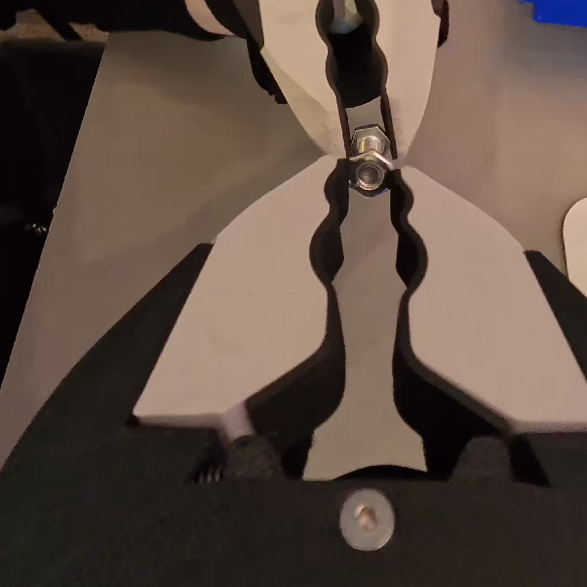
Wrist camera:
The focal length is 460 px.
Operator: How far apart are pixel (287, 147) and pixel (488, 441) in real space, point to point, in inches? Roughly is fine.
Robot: 12 inches
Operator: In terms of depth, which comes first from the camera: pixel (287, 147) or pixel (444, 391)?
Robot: Pixel (444, 391)
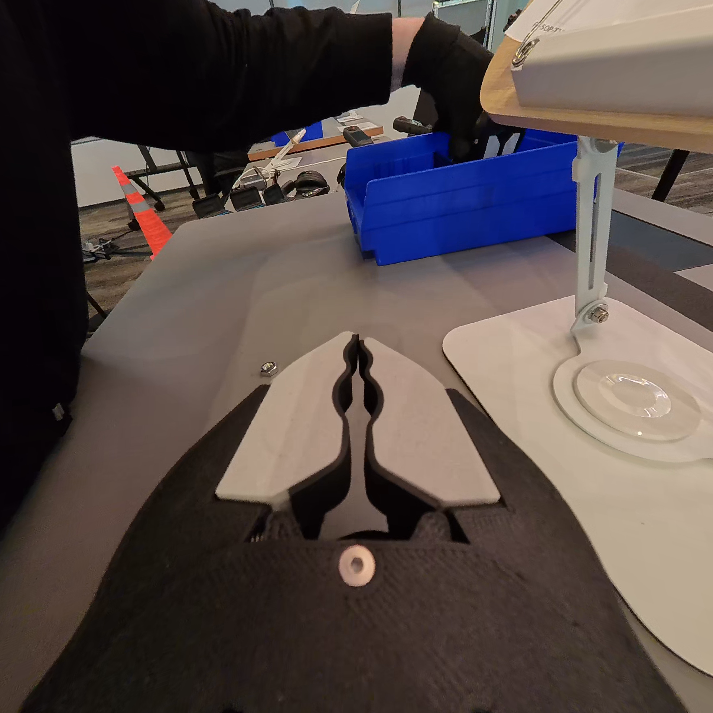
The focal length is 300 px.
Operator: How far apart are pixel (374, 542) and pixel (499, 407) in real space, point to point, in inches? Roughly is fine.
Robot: 7 inches
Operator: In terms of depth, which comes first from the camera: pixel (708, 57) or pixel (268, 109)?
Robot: Pixel (708, 57)
